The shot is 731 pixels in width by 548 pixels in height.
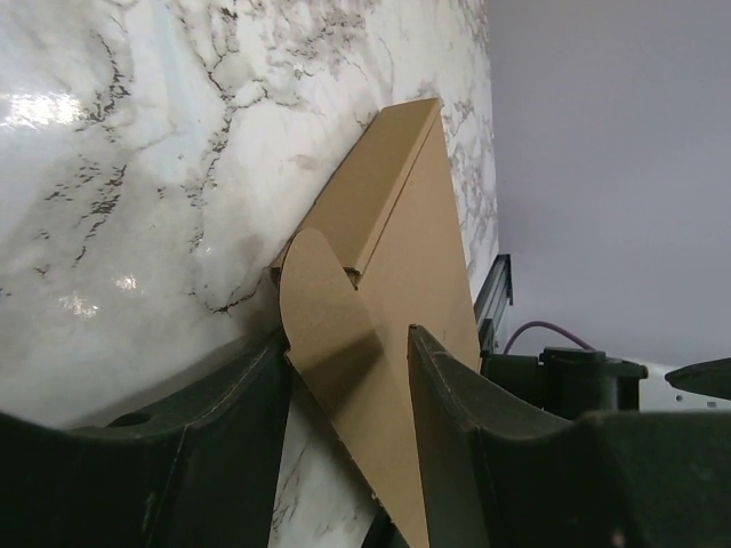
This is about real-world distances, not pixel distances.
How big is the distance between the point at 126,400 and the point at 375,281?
8.2 centimetres

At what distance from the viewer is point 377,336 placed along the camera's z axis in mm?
156

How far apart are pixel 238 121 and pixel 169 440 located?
0.338ft

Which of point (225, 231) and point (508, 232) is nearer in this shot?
point (225, 231)

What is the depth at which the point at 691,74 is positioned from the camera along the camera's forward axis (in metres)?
0.562

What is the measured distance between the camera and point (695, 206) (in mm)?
609

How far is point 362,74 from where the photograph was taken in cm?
21.6

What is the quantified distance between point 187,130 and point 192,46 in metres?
0.023

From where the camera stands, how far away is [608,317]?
705 mm

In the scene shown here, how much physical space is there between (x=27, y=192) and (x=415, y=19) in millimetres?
280

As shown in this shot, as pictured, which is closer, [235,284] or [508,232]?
[235,284]

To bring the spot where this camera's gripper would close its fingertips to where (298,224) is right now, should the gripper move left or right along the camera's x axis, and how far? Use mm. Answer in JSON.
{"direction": "left", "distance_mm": 19}

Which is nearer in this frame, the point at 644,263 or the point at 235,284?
the point at 235,284

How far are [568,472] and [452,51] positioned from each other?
16.68 inches

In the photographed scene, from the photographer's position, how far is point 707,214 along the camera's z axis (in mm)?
607

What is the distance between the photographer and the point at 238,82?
0.437ft

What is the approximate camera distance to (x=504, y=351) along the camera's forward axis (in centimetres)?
77.9

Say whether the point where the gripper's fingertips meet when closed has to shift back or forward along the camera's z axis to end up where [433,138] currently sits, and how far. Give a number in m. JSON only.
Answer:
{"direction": "forward", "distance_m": 0.063}

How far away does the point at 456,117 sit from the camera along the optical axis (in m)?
0.411

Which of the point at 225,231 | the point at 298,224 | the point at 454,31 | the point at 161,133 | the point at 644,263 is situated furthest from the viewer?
the point at 644,263

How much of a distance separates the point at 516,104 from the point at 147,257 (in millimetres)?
652

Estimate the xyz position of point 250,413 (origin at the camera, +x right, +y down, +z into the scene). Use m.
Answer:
(-0.024, 0.027, 0.091)

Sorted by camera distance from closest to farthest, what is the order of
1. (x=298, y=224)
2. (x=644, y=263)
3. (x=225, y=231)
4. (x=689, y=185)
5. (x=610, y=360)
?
(x=225, y=231)
(x=298, y=224)
(x=610, y=360)
(x=689, y=185)
(x=644, y=263)

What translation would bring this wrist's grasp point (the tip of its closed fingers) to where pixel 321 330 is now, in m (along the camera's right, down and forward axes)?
(-0.007, -0.004, -0.019)

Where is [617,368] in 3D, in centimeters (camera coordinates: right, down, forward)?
(23.0, 8.2, 41.0)

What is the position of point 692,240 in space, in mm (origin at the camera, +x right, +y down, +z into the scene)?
(458, -55, 624)

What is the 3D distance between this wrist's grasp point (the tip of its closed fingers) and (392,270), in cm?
3.2
